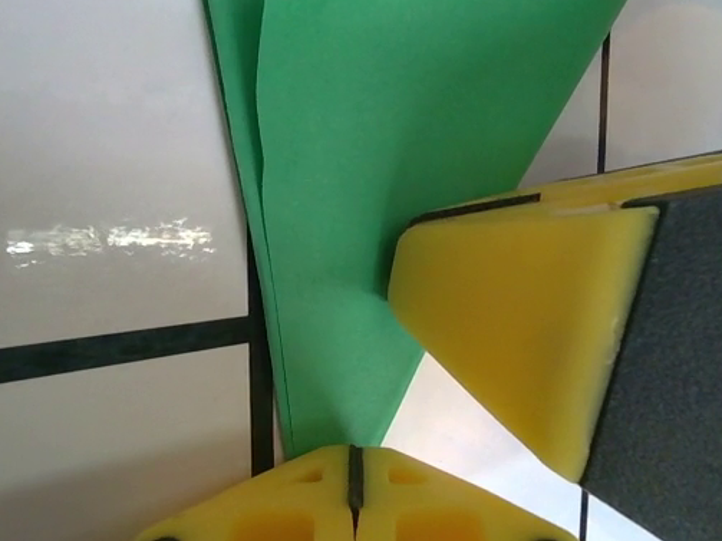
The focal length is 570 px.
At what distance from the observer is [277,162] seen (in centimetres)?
8.0

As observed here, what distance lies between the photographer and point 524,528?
0.215 feet

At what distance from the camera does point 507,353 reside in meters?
0.07

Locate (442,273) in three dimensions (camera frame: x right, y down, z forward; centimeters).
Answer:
(1.2, 0.0, 8.3)

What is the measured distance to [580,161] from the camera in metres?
0.14

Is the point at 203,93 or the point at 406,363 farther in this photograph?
the point at 406,363

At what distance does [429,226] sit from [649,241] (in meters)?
0.03

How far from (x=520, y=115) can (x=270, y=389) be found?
7.6 cm

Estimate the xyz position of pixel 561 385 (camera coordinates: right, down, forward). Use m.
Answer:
(0.024, 0.014, 0.068)

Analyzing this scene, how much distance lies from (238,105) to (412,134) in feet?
0.11

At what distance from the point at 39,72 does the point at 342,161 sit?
0.137 feet

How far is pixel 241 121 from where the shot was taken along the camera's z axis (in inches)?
3.02

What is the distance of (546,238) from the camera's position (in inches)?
2.74

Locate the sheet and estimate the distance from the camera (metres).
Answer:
(422, 108), 0.097 metres

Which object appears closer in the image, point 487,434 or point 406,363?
point 406,363

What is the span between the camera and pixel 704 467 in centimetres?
6.3

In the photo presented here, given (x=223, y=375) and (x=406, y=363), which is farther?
(x=406, y=363)

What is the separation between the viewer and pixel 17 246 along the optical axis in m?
0.06
